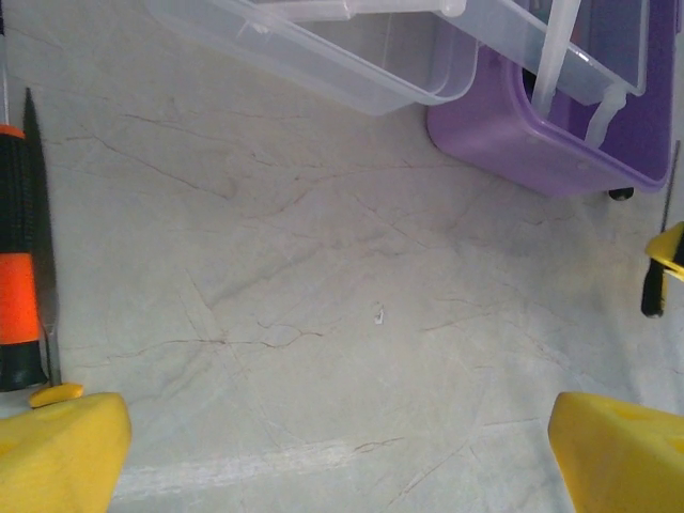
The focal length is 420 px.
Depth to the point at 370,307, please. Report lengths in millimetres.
about 235 millimetres
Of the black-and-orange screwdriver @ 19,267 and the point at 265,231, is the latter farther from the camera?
yes
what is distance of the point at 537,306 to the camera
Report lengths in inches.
about 12 inches
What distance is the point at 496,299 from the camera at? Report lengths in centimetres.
about 29 centimetres
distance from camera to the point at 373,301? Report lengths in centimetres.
about 24 centimetres
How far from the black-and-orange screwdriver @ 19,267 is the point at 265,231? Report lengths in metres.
about 0.10 metres
